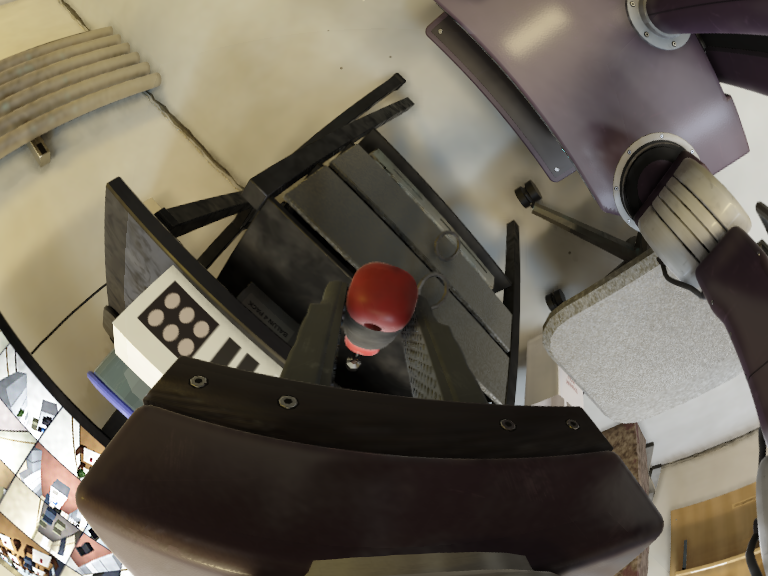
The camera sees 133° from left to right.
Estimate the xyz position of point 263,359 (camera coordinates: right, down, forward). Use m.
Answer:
(-0.127, 0.075, 0.327)

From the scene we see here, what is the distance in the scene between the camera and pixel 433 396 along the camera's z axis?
0.10 metres

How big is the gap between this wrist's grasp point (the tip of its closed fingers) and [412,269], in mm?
248

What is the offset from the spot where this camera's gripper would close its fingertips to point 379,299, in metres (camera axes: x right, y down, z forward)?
(0.003, -0.006, -0.044)

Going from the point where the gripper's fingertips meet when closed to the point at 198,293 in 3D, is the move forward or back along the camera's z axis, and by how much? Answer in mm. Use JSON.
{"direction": "forward", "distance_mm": 117}

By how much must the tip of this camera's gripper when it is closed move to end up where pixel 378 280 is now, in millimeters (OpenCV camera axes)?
(3, -14, -41)

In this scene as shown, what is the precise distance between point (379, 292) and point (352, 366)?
205 mm

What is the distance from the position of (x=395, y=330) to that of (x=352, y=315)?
21mm

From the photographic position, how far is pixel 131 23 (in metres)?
0.76

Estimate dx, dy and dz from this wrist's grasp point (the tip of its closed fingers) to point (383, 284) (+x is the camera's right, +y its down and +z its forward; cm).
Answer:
(0.5, -1.3, -4.1)

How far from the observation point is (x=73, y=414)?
0.37 metres

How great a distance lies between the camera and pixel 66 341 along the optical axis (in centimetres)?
54.7

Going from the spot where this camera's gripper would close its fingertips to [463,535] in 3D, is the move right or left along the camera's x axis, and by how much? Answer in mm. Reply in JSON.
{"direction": "right", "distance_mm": 17}

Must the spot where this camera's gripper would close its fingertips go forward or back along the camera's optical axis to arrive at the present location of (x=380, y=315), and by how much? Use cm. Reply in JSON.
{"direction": "back", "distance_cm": 4.4}

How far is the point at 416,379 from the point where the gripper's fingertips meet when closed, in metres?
0.06

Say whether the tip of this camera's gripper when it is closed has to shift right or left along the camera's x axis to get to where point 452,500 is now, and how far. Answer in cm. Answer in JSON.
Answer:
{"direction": "right", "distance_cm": 1.7}

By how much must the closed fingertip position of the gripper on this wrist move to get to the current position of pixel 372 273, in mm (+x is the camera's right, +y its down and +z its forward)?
(0, -18, -39)

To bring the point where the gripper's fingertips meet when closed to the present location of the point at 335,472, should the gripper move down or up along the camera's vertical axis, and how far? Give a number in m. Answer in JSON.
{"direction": "down", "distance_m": 0.020}

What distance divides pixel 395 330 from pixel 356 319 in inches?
0.74

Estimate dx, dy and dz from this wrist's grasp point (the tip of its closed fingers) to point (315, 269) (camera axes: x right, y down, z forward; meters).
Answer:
(-0.073, -0.032, 0.184)
